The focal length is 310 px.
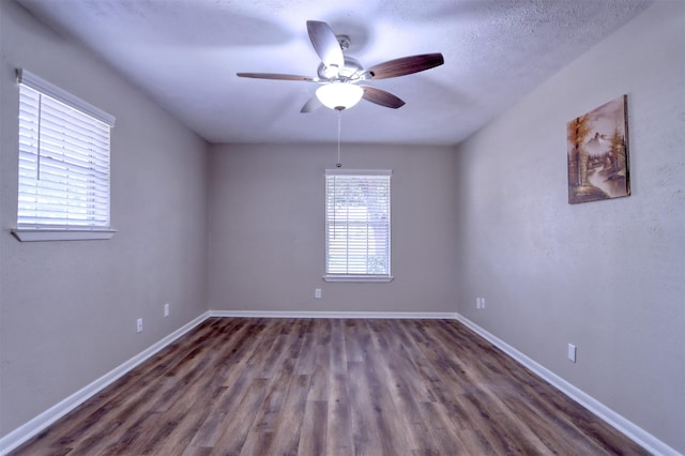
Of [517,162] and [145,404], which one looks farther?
[517,162]

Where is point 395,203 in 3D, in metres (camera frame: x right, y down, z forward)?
(0.77, -0.35, 4.57)

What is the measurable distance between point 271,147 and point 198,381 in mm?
3150

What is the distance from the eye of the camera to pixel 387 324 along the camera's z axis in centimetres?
418

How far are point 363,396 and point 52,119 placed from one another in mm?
2816

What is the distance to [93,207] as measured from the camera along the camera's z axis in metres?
2.36

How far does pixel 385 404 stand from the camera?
2.21 m

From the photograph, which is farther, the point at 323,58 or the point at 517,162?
the point at 517,162

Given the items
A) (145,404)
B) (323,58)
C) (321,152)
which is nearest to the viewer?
(323,58)

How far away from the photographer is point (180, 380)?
2557 mm

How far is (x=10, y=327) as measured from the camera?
5.73 ft

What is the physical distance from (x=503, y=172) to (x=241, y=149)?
3454 mm

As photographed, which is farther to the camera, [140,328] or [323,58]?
[140,328]

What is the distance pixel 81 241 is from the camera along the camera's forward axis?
7.33 ft

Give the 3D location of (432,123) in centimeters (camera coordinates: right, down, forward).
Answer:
(106, -122, 367)

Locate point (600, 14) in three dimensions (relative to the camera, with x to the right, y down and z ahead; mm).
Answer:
(1536, -1269, 1864)

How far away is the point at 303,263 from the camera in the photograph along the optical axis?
14.9ft

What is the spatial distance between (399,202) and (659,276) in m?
3.05

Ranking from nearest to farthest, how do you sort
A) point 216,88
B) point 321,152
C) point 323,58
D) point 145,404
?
point 323,58, point 145,404, point 216,88, point 321,152

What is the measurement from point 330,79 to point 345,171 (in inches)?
97.7

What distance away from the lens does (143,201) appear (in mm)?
2973

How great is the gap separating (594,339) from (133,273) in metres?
3.69

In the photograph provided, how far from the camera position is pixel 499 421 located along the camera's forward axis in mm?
2020
